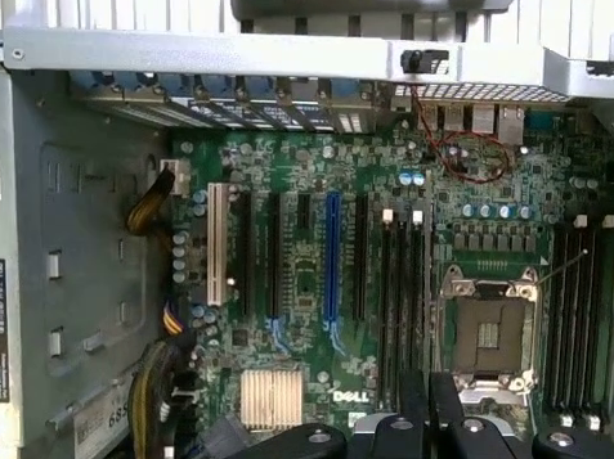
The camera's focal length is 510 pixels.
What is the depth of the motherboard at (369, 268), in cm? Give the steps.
Physical size: about 31.7 cm
Endpoints: (173, 273), (612, 262)
Size in the image = sqrt((612 - 173)^2 + (273 - 262)^2) = 439 px
Depth = focal length * physical size / size in the image = 510 * 31.7 / 439 = 36.8 cm
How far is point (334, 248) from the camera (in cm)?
36.0
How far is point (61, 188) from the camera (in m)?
0.25
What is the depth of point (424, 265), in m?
0.36
